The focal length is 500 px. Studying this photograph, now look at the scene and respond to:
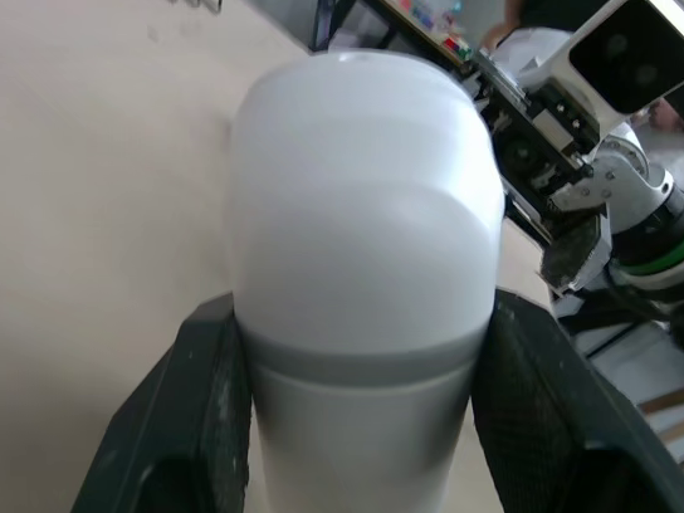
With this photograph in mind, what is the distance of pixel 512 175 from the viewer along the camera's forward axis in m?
0.23

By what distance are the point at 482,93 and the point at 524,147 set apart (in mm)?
31

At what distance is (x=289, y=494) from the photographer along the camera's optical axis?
0.09 metres

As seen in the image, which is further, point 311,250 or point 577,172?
point 577,172

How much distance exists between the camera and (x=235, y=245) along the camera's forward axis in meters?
0.07

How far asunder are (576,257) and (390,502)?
0.15m

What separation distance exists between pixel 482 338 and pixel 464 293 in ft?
0.03

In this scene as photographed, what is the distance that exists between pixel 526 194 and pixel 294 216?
0.628ft

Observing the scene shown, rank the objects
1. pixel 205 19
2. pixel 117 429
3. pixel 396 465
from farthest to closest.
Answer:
pixel 205 19 > pixel 396 465 > pixel 117 429

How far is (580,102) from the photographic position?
212mm

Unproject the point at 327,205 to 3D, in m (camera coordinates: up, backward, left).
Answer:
(0.007, -0.067, 0.002)

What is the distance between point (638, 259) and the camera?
31.3cm

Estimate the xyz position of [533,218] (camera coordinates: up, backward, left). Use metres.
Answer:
(0.018, -0.237, -0.091)

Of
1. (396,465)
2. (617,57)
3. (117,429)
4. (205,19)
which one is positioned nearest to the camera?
(117,429)

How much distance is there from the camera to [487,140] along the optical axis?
85mm

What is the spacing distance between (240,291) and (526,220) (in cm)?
19.6

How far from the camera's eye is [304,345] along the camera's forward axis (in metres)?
0.07

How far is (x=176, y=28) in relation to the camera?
395mm

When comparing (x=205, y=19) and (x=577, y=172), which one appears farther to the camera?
(x=205, y=19)

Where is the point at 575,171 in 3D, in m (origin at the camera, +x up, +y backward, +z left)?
(0.038, -0.221, -0.103)

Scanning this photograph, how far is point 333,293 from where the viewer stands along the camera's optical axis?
69mm

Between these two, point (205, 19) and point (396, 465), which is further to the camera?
point (205, 19)

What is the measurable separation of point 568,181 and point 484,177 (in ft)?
0.56
